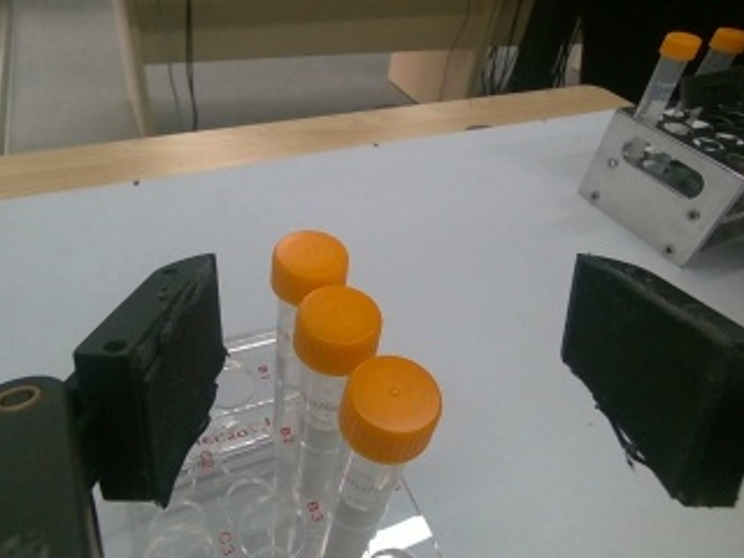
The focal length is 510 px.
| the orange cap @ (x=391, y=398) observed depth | 10.4 centimeters |
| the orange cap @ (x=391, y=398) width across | 1.9 centimeters |
